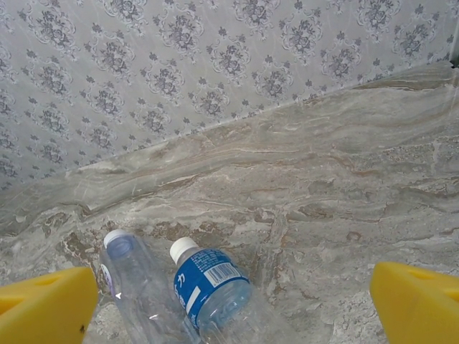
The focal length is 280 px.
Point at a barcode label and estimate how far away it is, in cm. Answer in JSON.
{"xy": [222, 272], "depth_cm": 25.2}
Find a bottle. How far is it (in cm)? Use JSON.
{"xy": [228, 312], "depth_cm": 26.1}
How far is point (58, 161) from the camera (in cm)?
58.1
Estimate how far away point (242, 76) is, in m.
0.474
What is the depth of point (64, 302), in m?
0.078
